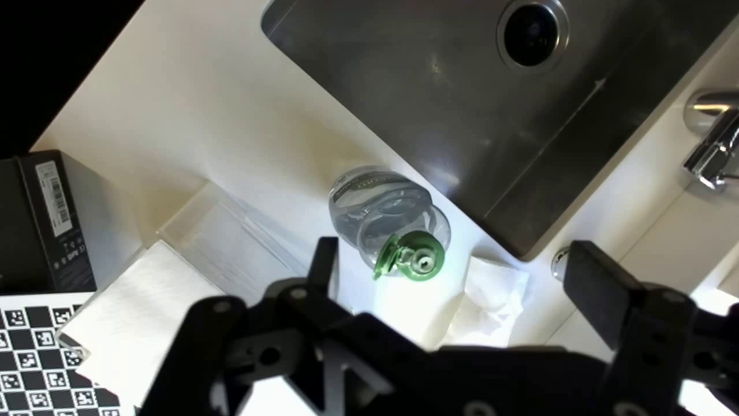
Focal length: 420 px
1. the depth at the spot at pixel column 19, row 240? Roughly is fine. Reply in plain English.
The spot at pixel column 19, row 240 has a depth from the camera of 0.35 meters.
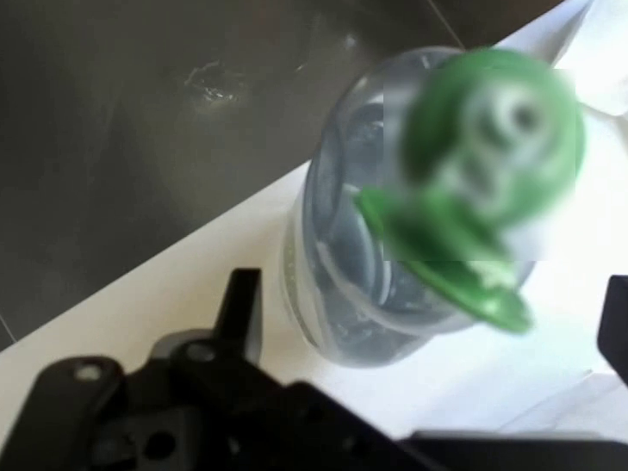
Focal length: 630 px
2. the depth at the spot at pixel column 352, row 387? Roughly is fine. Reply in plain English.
The spot at pixel column 352, row 387 has a depth from the camera of 0.31 meters.
